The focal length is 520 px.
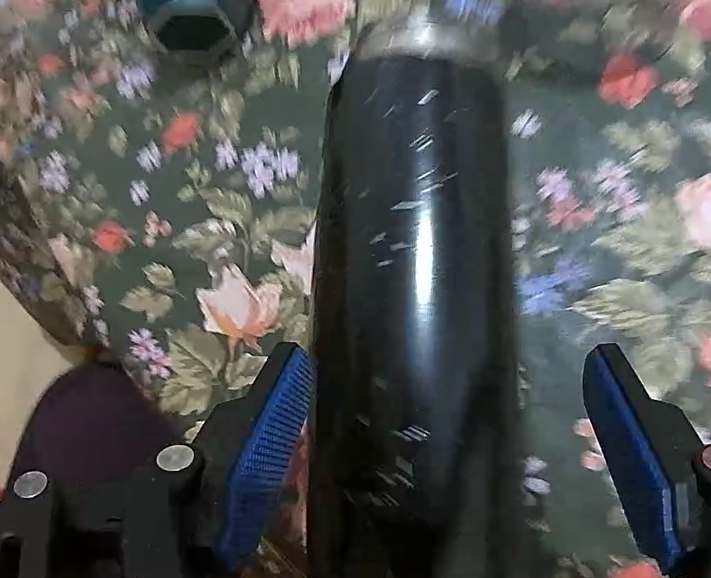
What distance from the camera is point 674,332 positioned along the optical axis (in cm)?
15.9

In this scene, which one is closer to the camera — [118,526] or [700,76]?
[118,526]

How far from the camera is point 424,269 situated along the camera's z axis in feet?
0.450

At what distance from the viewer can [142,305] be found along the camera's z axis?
22.1 cm

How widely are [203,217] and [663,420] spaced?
0.642ft

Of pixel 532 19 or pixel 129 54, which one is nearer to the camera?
pixel 532 19

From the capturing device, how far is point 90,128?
265 millimetres

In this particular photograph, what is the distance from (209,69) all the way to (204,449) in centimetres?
21.9

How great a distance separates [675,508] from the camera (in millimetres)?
62

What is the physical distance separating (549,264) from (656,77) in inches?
3.84

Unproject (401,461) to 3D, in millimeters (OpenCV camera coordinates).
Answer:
(10, 41, 118)

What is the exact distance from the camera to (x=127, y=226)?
0.236 meters

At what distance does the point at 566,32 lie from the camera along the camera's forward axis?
184 mm

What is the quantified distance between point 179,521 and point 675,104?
0.219 meters

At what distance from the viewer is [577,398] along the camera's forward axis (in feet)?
0.539

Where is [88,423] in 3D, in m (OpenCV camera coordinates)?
(-0.180, 0.093, 0.311)

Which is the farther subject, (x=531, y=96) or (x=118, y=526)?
(x=531, y=96)
